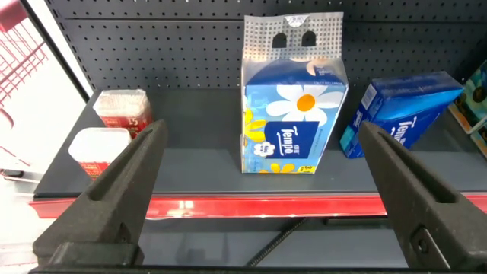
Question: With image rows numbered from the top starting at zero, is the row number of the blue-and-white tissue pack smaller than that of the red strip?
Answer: yes

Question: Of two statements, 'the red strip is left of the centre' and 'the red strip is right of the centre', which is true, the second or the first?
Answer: the second

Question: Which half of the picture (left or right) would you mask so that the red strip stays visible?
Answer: left

